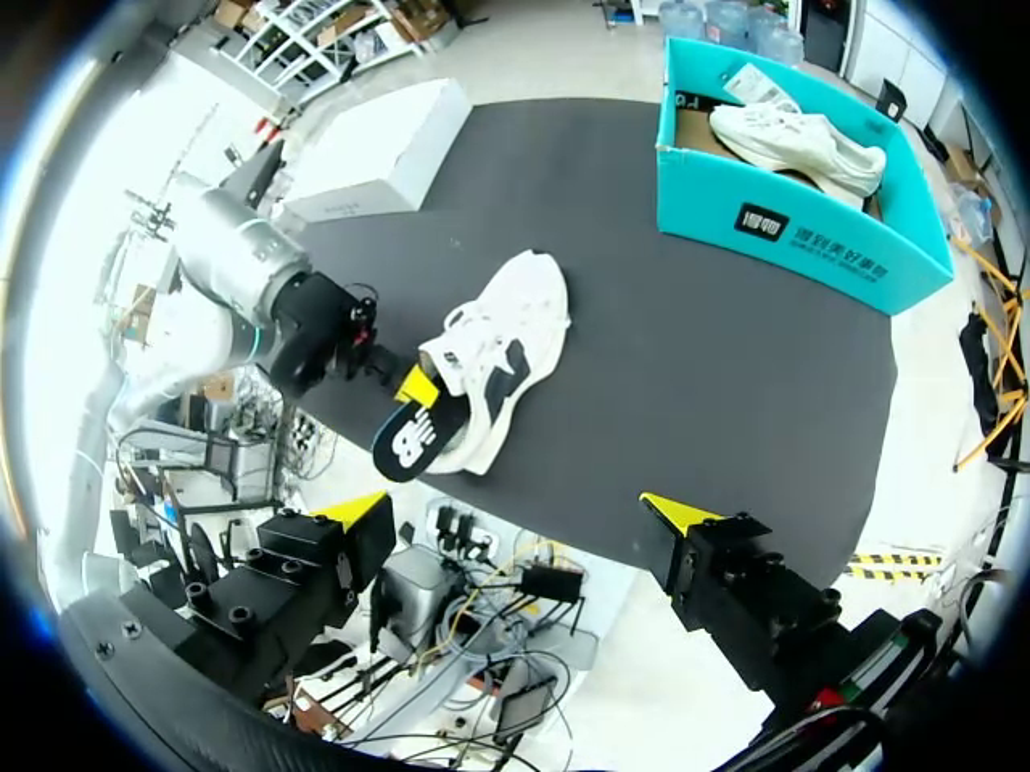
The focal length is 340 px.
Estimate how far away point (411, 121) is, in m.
0.459
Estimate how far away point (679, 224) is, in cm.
35.6
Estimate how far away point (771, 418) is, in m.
0.316
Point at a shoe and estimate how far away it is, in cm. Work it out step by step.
Location: (515, 314)
Edge pixels: (441, 332), (529, 390)
Size in the image = sqrt((529 - 441)^2 + (390 - 332)^2) = 105 px
True size: about 11.8 cm
Depth = focal length * true size / size in the image = 340 * 11.8 / 105 = 38.2 cm
